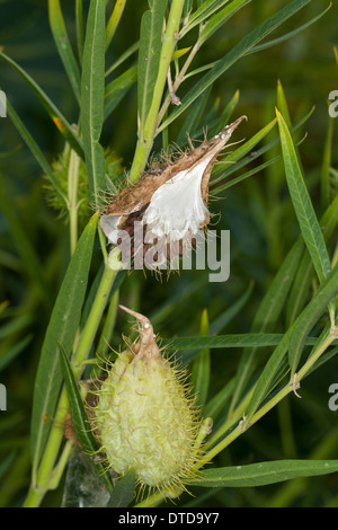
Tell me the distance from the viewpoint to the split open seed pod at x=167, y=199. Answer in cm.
About 31.7 centimeters
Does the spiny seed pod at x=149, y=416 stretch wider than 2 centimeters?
Yes
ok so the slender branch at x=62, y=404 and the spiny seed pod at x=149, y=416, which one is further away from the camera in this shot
The slender branch
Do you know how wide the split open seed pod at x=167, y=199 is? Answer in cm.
About 2.5 centimeters
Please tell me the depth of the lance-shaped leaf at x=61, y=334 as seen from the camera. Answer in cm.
About 34.9 centimeters
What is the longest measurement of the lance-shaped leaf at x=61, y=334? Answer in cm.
About 8.6 centimeters
